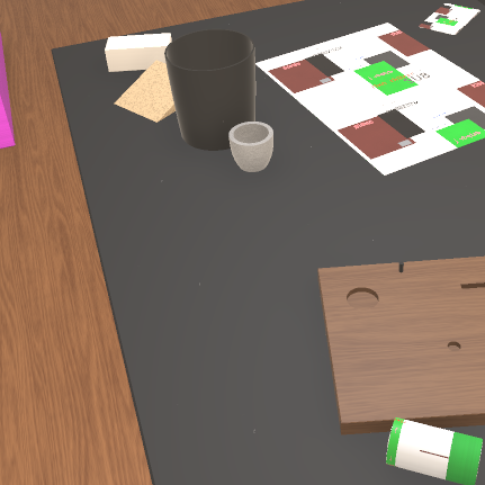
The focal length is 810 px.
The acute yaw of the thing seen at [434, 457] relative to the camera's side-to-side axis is 21 deg.
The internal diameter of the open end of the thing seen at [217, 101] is 9.4 centimetres.
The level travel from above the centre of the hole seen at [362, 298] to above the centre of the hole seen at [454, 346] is 8.8 centimetres.
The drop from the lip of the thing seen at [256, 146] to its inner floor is 3.1 centimetres.
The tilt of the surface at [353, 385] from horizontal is 0 deg.
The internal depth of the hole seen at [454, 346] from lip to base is 0.5 centimetres.
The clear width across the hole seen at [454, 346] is 1.1 centimetres.
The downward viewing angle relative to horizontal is 40 deg.
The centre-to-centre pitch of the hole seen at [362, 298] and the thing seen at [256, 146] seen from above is 24.7 centimetres.
